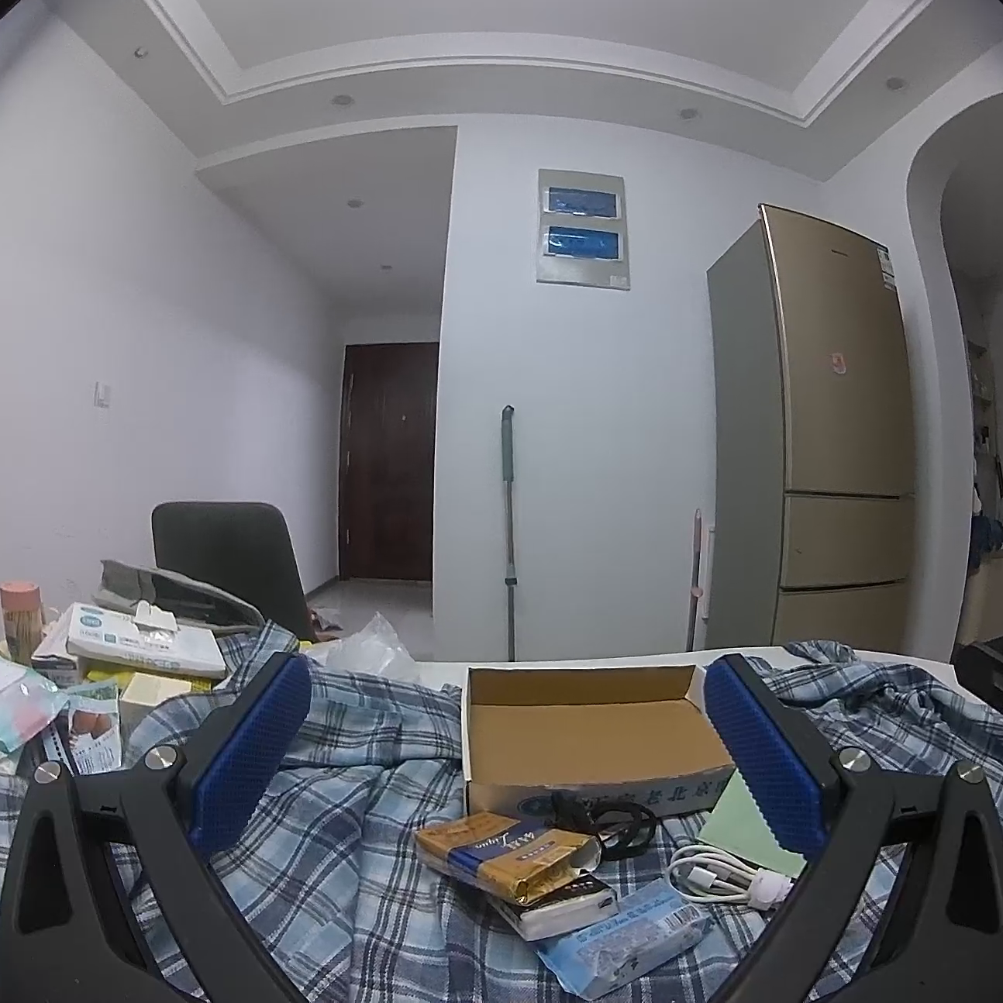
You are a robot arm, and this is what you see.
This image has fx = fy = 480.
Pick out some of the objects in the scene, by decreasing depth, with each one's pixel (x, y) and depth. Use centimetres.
- gold refrigerator: [812, 536]; 103.3 cm
- black chair: [245, 550]; 88.2 cm
- clear plastic bag: [377, 649]; 45.4 cm
- open cardboard box: [645, 735]; 37.6 cm
- white tissue box: [151, 646]; 34.1 cm
- white small box: [143, 693]; 25.9 cm
- green paper: [735, 825]; 20.8 cm
- white charging cable: [701, 873]; 19.7 cm
- gold snack packet: [511, 859]; 18.3 cm

